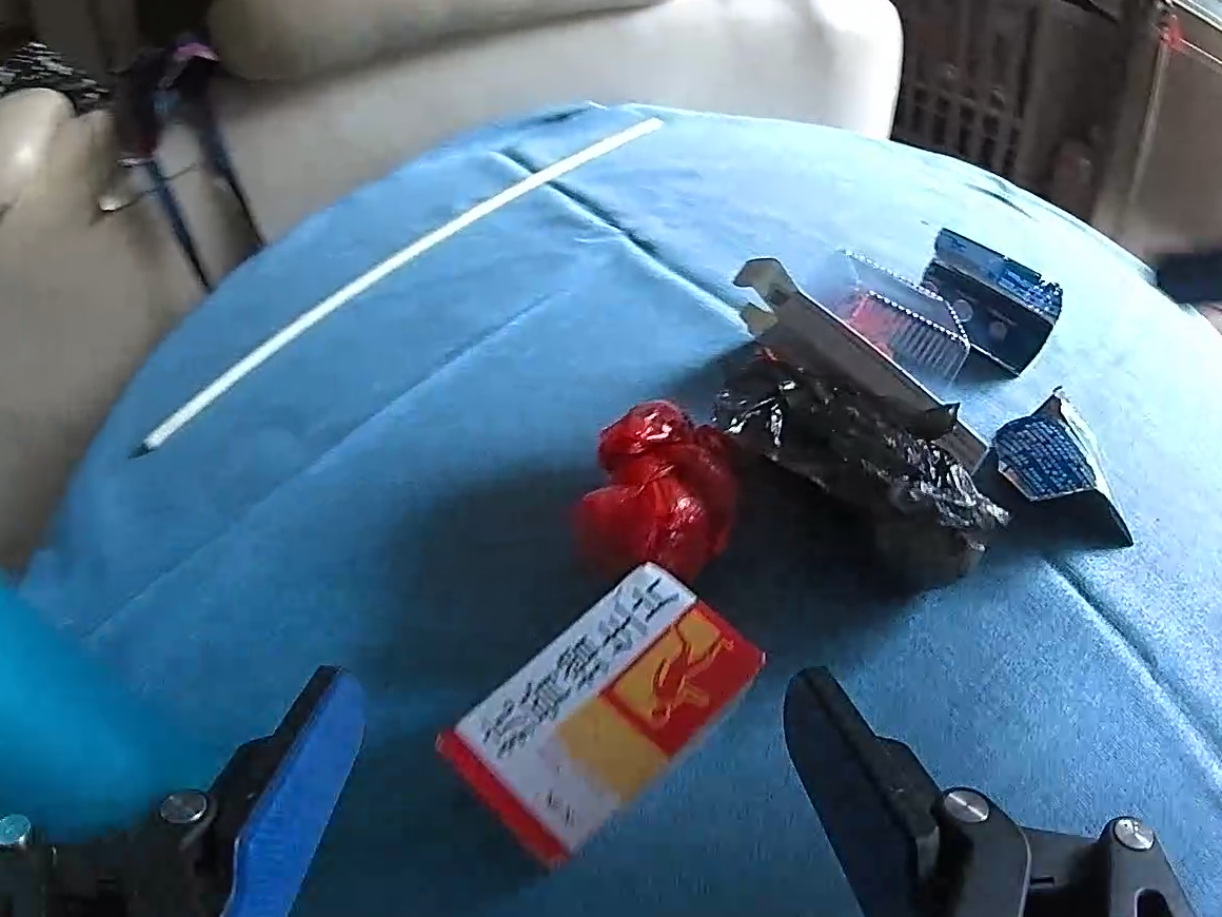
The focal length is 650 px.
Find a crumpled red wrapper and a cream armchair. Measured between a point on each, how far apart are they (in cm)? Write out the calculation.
Crumpled red wrapper: pixel (655, 499), depth ≈ 20.7 cm
Cream armchair: pixel (529, 45), depth ≈ 53.1 cm
Difference across the image ≈ 46.4 cm
Depth difference = 53.1 − 20.7 = 32.4 cm
Distance = √(difference across the image² + depth difference²) = √(46.4² + 32.4²) = 56.6 cm
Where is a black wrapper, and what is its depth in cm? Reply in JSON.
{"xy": [866, 456], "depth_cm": 20.7}
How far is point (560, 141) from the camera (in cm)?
55.8
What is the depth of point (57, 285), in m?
0.465
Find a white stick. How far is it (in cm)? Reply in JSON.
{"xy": [393, 260], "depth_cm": 42.5}
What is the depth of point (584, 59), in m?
0.561
